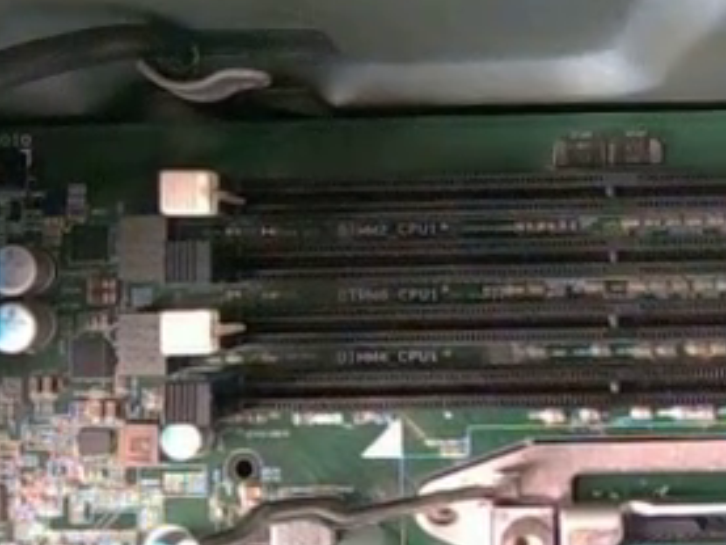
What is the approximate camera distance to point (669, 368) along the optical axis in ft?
0.530

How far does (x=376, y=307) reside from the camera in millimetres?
168

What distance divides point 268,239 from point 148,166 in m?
0.024

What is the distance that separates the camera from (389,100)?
170 mm

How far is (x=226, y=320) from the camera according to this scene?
168mm

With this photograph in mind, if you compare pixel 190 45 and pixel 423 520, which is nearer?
pixel 190 45

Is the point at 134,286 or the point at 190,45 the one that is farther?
the point at 134,286

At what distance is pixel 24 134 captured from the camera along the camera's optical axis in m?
0.176

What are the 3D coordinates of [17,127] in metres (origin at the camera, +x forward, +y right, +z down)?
(0.177, -0.057, -0.024)

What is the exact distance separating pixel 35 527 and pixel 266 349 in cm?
4.8

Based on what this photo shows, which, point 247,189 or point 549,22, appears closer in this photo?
point 549,22

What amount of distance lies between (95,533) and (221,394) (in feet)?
0.103

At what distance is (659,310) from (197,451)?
0.077 meters

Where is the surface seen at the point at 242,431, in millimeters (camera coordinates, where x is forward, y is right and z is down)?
(172, -19, 26)

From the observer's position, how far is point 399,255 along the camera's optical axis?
0.168 meters

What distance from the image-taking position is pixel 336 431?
0.557 feet

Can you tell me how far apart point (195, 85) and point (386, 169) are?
36 mm

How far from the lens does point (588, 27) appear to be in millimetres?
138

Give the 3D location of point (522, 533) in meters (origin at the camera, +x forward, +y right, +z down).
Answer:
(0.158, 0.025, 0.040)

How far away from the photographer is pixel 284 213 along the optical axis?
0.557 ft

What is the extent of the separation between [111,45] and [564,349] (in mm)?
82
